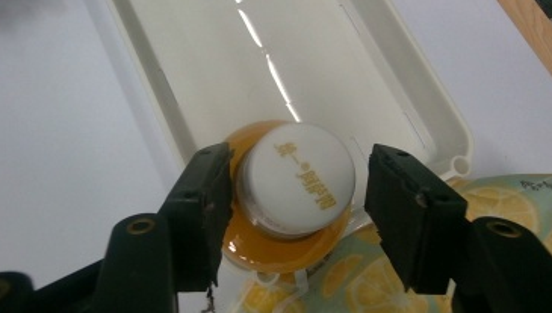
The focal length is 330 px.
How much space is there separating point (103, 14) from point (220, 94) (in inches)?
4.72

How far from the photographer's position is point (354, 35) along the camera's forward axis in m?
0.297

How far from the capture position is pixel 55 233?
0.735 ft

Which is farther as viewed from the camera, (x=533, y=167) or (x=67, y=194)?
(x=533, y=167)

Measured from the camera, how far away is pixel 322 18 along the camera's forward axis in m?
0.296

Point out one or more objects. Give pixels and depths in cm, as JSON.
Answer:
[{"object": "bottle", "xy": [295, 194], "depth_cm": 9.2}]

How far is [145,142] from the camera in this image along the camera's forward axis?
24.9cm

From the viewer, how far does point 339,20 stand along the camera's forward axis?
0.298 m

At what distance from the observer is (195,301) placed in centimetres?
22.9

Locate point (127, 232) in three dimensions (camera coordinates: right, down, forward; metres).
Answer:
(-0.030, 0.015, 0.065)

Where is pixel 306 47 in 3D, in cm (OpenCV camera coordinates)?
(2.6, -9.5, 28.6)

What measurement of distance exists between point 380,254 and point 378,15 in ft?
0.658

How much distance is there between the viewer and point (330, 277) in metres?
0.189

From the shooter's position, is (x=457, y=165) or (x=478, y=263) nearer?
(x=478, y=263)

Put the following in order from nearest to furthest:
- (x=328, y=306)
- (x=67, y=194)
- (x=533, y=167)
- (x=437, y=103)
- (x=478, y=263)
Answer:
1. (x=478, y=263)
2. (x=328, y=306)
3. (x=67, y=194)
4. (x=437, y=103)
5. (x=533, y=167)

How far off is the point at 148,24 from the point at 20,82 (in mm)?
107

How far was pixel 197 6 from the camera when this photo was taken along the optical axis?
280 millimetres

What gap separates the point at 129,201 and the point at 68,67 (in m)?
0.119
